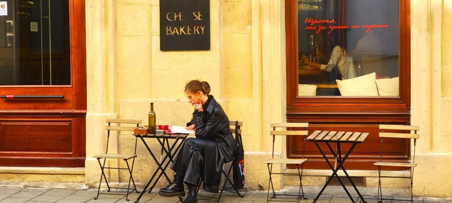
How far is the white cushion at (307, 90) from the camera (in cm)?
792.2
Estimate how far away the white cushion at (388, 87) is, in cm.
773.0
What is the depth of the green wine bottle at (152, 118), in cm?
719.1
